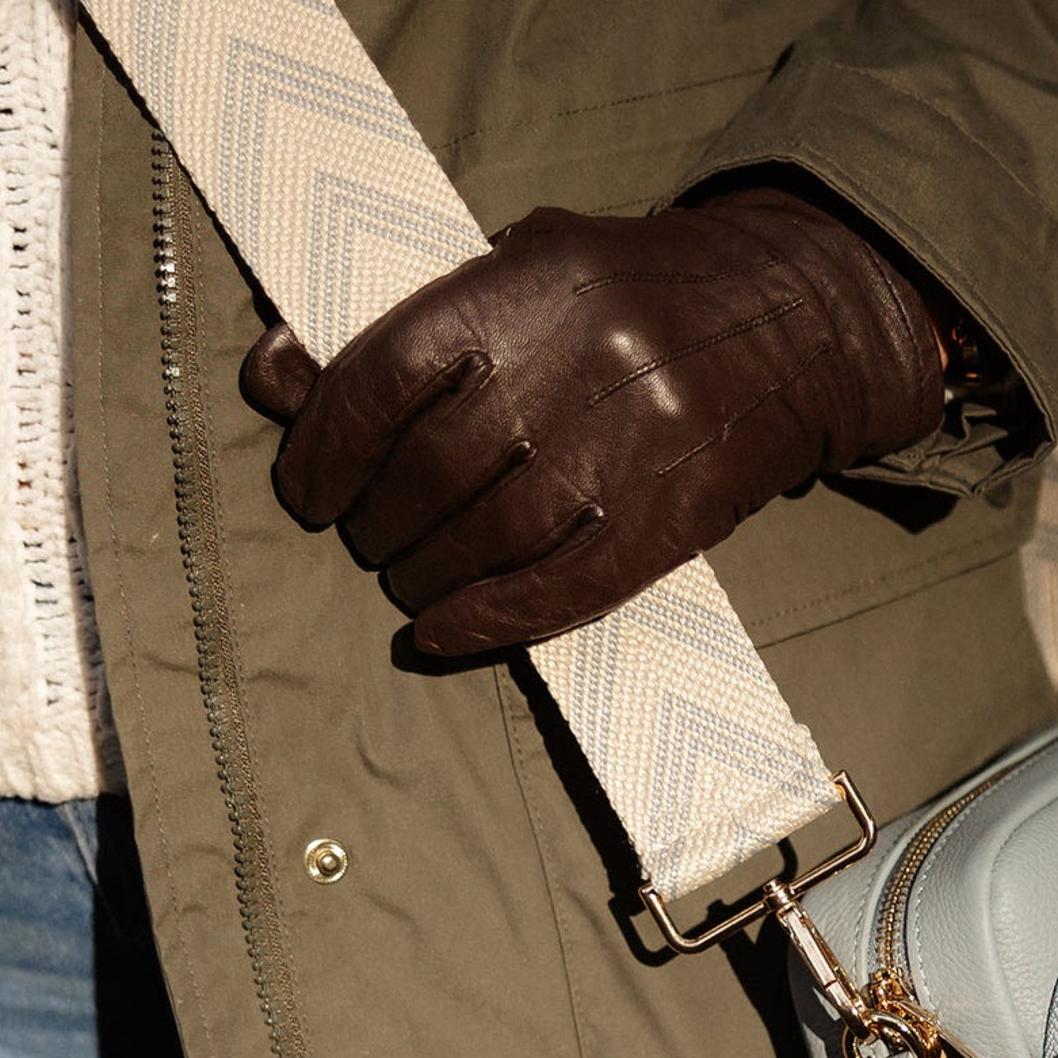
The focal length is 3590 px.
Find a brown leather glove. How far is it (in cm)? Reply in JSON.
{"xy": [599, 408], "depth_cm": 75.6}
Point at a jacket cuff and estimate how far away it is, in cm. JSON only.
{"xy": [934, 222], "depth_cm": 79.7}
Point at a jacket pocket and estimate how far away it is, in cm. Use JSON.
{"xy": [728, 1003], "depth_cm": 82.6}
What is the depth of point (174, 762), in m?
0.78
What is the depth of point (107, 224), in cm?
77.6
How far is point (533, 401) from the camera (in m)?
0.75
